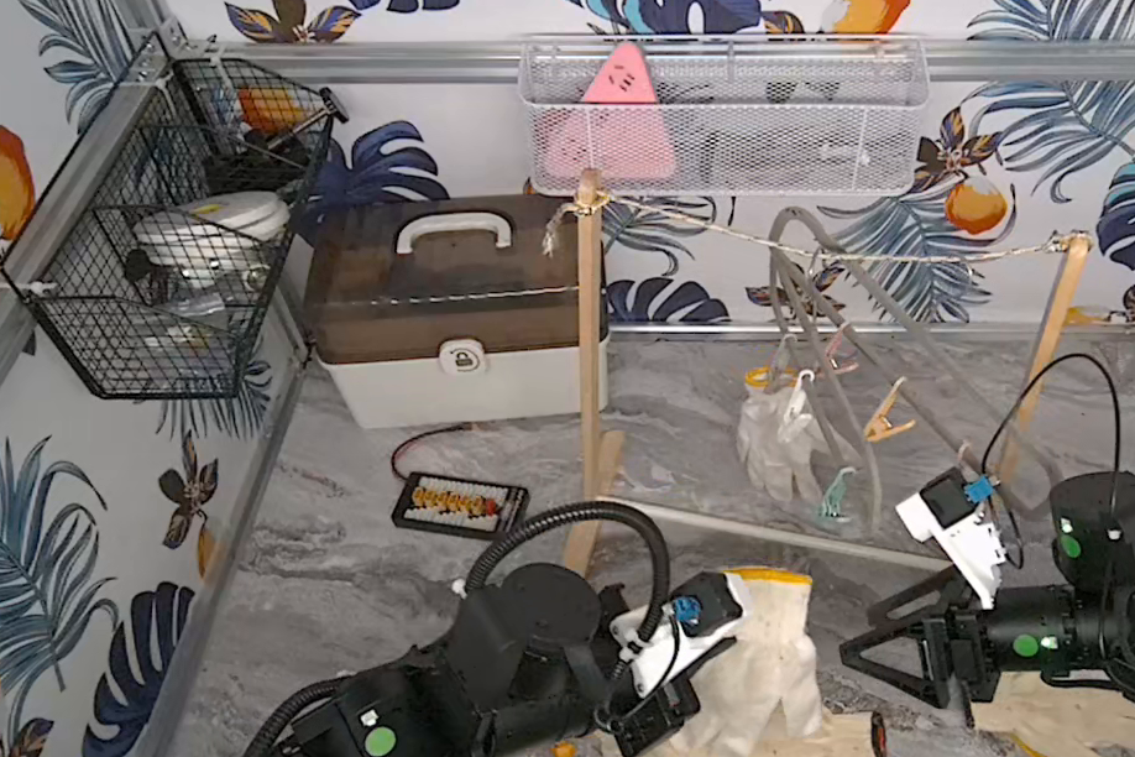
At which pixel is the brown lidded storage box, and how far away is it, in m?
(432, 307), 0.973 m
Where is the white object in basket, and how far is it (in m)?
(215, 239), 0.816 m
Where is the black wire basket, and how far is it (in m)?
(157, 262), 0.830 m
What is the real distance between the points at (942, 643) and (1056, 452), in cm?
59.7
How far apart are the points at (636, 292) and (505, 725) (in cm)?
80.5
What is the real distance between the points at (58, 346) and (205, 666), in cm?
36.9
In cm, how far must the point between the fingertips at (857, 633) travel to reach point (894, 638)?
6.6
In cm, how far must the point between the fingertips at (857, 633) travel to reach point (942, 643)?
9.9
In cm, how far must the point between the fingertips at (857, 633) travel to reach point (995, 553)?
12.2
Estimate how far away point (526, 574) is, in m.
0.511
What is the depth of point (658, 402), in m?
1.165
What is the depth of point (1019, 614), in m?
0.610
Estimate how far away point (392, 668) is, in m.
0.530
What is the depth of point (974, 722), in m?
0.892
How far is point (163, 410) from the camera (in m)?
0.977
